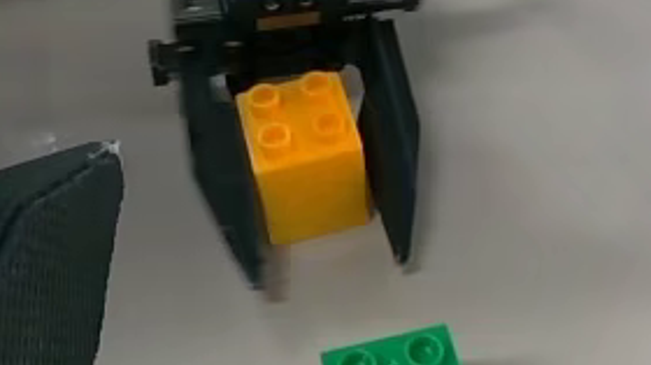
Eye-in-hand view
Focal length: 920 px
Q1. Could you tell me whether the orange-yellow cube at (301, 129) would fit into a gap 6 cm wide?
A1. yes

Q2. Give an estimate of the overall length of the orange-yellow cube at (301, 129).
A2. 4.6 cm

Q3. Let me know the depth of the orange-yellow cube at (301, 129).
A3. 25.4 cm

